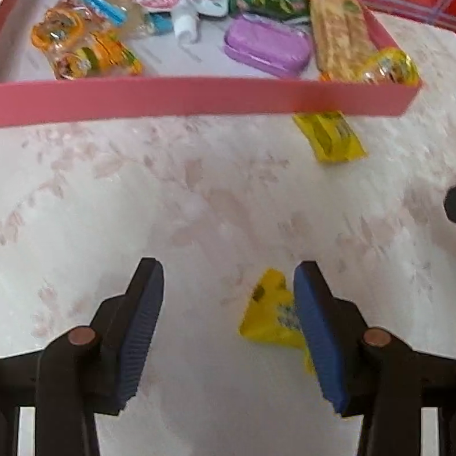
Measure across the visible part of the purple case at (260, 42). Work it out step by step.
Real size: about 5.7 cm
Endpoints: (227, 30), (309, 60)
Apparent size = sqrt((309 - 227)^2 + (60 - 30)^2) = 87 px
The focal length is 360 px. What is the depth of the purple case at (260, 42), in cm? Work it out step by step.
Depth = focal length * real size / apparent size = 360 * 5.7 / 87 = 23.6 cm
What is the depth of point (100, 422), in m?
0.10
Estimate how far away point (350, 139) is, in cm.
18.4
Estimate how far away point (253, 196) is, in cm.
17.3
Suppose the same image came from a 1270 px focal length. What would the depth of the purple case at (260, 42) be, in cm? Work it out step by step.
Depth = focal length * real size / apparent size = 1270 * 5.7 / 87 = 83.2 cm
